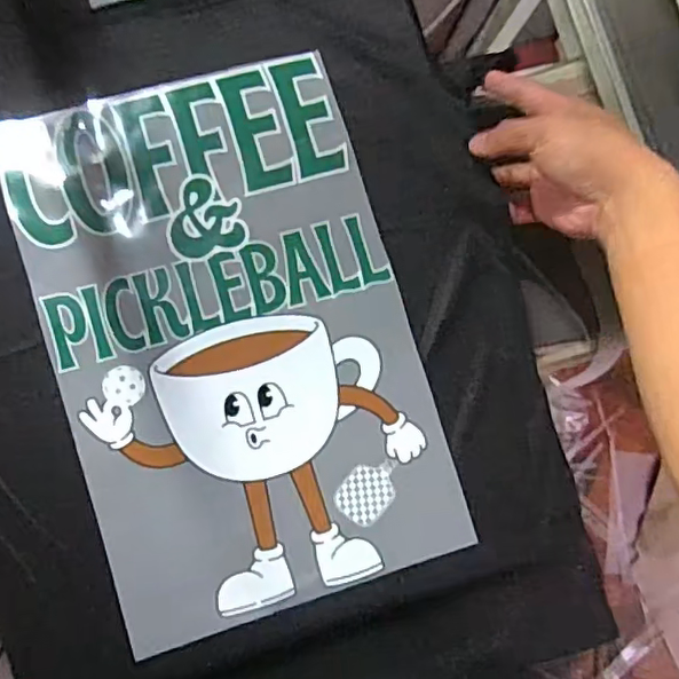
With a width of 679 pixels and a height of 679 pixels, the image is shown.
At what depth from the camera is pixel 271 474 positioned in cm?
44.6

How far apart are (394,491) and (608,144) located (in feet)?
0.845

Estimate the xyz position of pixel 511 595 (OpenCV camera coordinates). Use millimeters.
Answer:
(114, 172, 442)

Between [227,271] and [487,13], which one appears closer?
[227,271]

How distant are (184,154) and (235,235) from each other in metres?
0.070

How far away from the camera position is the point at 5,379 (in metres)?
0.426

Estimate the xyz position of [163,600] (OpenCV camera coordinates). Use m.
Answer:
(-0.118, 0.175, 0.420)

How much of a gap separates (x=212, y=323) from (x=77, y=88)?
0.660 feet

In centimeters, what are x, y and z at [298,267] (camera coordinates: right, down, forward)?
(-3.0, -5.1, 47.2)

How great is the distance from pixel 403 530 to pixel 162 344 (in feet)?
0.697

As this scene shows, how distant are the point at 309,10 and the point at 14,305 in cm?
30.8

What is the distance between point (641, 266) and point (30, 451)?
0.406 m

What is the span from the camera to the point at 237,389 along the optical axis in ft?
1.483

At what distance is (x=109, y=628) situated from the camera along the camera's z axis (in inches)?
16.11

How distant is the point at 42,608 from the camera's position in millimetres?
408

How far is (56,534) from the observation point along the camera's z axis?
41.7 centimetres

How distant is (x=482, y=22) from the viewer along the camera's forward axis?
3.885 ft

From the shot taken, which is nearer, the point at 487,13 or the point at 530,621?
the point at 530,621

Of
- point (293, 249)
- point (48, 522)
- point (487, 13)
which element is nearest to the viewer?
point (48, 522)

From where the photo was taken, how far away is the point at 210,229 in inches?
18.33

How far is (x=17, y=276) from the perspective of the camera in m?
0.438

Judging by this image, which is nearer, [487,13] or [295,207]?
[295,207]

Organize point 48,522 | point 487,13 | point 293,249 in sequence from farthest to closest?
1. point 487,13
2. point 293,249
3. point 48,522
